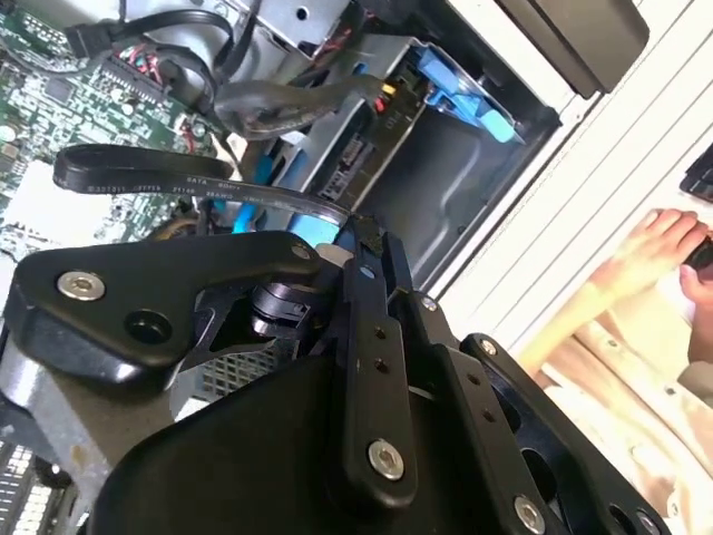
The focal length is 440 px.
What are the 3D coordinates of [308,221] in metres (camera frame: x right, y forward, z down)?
(-0.019, 0.175, -0.018)

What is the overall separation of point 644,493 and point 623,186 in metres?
0.378

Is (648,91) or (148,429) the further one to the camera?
(648,91)

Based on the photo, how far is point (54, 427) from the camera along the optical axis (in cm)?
6.3

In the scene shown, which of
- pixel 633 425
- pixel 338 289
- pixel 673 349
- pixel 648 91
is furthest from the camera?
pixel 673 349

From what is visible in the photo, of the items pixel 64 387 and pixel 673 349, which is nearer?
pixel 64 387

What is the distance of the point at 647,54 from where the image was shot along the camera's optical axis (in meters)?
0.357

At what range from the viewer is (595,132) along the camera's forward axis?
0.380 metres

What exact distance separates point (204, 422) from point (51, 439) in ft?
0.072

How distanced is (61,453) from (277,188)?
3.89 inches

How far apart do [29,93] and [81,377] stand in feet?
0.821

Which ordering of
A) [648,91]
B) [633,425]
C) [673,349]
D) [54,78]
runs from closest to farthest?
[54,78] < [648,91] < [633,425] < [673,349]

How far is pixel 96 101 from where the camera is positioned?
0.250 metres

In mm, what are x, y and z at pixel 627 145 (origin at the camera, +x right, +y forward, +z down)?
(248, 397, -110)

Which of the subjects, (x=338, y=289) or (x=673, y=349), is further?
(x=673, y=349)

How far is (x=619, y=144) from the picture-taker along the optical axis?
1.293 ft

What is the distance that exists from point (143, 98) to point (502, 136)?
20.5 centimetres

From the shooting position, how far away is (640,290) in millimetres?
588

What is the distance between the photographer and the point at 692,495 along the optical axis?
52.4 centimetres

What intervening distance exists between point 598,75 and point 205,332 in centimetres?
16.4

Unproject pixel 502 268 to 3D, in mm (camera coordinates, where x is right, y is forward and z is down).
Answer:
(144, 427, 2)

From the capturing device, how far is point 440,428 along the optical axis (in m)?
0.083

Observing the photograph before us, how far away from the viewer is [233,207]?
0.692ft
